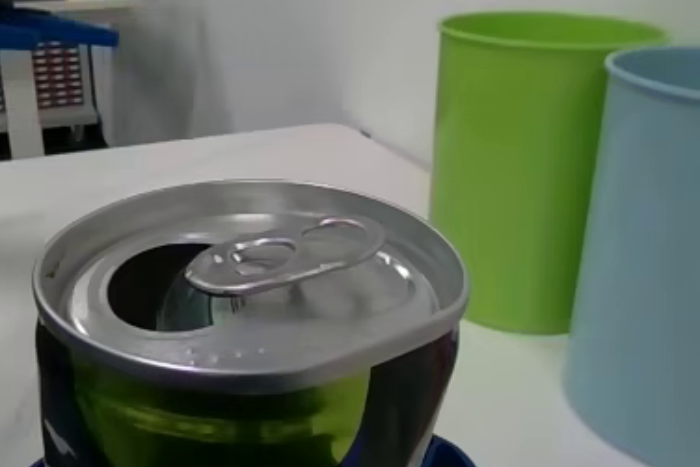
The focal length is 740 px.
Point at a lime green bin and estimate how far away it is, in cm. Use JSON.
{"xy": [518, 121], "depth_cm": 49.9}
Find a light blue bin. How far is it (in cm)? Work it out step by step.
Position in the image: (633, 361)
Opposite edges: (632, 51), (632, 454)
Size in the image = 454 − 51 = 403 px
Real size ≈ 24.6 cm
Depth = focal length × real size ÷ size in the image = 740 × 24.6 ÷ 403 = 45.2 cm
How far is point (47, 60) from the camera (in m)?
3.552
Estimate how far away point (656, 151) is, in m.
0.376
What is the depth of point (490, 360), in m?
0.530
